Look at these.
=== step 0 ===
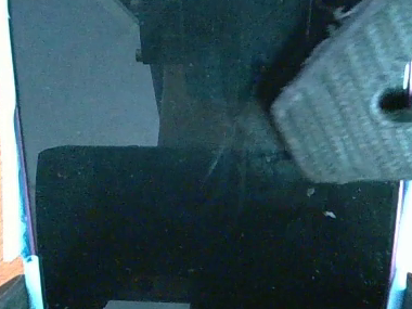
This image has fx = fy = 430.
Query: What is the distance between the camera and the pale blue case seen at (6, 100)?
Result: ~7.4 cm
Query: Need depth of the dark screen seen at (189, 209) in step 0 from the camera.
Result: ~7.8 cm
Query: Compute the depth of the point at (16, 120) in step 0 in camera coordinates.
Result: ~7.6 cm
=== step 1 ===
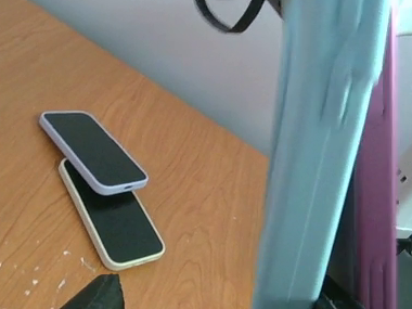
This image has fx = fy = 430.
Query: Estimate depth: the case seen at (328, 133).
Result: ~6.4 cm
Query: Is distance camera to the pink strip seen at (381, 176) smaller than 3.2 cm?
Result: no
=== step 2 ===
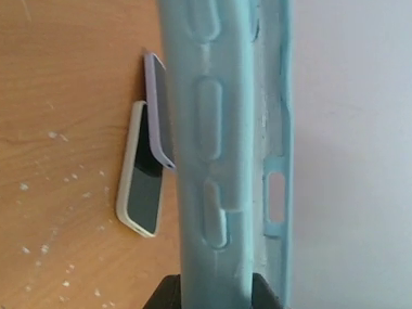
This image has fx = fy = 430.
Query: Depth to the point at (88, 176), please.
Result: ~39.8 cm
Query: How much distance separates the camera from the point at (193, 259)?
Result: ~7.3 cm
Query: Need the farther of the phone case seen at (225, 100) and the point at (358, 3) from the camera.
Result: the point at (358, 3)
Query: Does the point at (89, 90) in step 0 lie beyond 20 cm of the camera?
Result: no
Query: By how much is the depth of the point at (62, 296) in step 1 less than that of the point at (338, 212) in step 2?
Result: 45.8 cm
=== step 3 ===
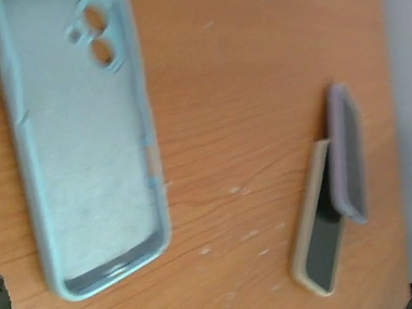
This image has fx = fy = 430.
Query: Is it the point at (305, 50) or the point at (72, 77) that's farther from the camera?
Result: the point at (305, 50)
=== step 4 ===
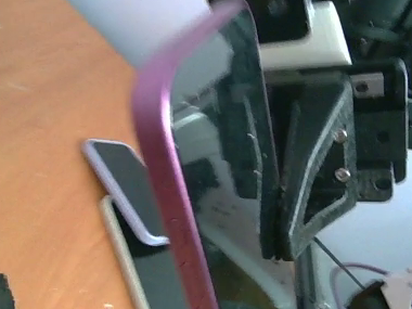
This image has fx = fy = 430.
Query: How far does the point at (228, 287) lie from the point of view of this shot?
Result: ~10.8 cm
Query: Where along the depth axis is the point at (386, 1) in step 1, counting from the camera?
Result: ~5.9 cm
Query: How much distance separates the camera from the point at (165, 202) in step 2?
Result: ~56.0 cm
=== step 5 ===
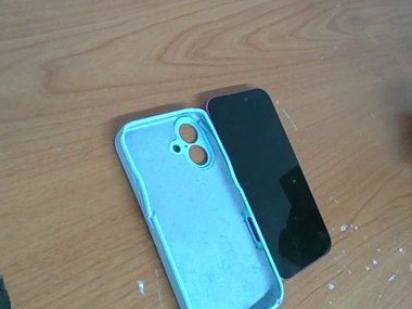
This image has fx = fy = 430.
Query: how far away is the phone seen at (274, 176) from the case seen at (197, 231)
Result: ~8.4 cm
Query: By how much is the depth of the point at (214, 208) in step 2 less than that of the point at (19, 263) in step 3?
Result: 12.2 cm
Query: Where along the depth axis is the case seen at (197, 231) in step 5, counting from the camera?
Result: ~28.5 cm
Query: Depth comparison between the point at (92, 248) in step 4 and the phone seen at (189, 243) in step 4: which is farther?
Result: the point at (92, 248) in step 4
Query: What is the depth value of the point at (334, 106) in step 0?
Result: ~6.4 cm
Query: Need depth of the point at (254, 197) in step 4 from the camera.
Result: ~13.2 cm
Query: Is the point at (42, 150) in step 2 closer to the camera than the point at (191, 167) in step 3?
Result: no
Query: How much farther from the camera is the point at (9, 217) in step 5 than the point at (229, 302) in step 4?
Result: 11.9 cm
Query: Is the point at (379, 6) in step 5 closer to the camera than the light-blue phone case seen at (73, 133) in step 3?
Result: no
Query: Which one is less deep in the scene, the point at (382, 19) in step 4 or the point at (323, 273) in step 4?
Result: the point at (382, 19) in step 4
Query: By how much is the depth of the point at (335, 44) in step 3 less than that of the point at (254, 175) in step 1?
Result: 22.3 cm
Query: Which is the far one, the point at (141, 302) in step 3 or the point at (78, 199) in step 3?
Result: the point at (141, 302) in step 3
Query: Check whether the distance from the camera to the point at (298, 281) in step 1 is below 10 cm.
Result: yes
